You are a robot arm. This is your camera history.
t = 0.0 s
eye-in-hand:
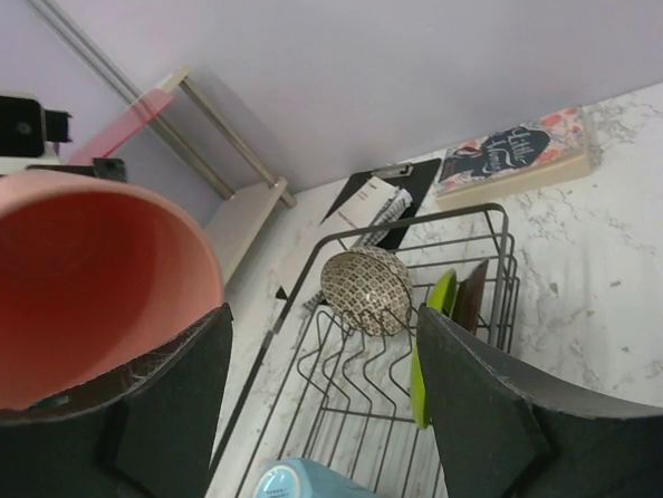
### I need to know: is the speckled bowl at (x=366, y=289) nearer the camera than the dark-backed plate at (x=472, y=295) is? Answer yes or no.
no

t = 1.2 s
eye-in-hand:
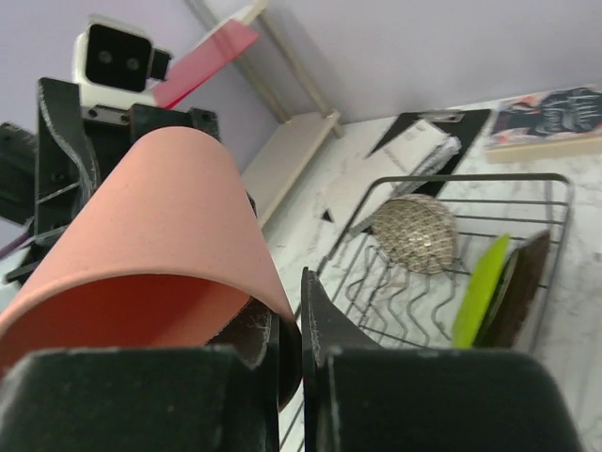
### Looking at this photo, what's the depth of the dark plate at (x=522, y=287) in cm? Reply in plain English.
Close to 30.2 cm.

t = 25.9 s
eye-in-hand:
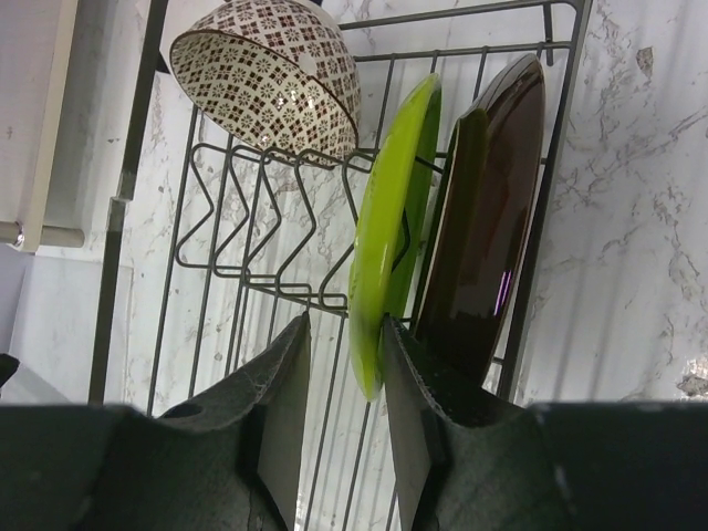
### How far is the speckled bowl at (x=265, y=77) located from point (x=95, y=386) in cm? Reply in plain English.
Estimated: 23.5 cm.

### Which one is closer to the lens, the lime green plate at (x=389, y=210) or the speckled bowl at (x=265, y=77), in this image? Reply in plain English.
That's the lime green plate.

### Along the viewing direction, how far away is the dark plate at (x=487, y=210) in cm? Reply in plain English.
Roughly 12.1 cm.

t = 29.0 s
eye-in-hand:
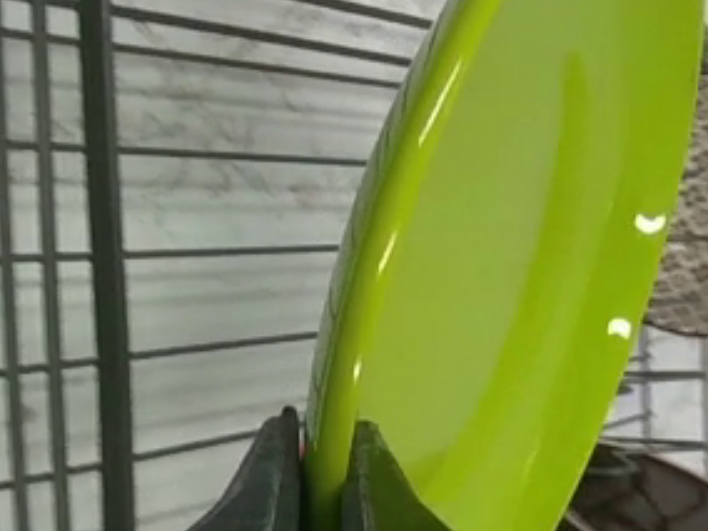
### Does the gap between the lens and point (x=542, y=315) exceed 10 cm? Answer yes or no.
yes

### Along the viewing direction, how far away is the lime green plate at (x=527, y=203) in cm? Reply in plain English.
20.8 cm from the camera.

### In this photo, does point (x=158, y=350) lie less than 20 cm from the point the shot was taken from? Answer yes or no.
no

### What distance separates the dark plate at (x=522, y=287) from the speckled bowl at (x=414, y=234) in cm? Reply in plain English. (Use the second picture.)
20.0 cm or so.

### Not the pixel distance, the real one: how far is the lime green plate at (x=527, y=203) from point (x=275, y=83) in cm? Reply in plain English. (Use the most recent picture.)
~17.4 cm

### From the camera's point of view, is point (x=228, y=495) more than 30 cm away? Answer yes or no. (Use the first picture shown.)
yes

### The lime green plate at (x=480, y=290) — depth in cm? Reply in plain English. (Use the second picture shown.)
About 32.8 cm.

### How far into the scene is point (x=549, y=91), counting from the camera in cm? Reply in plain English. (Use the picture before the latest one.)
It's about 24.2 cm away.

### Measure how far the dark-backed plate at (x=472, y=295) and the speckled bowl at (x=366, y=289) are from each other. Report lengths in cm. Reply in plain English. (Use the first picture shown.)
Best guess: 22.4 cm.

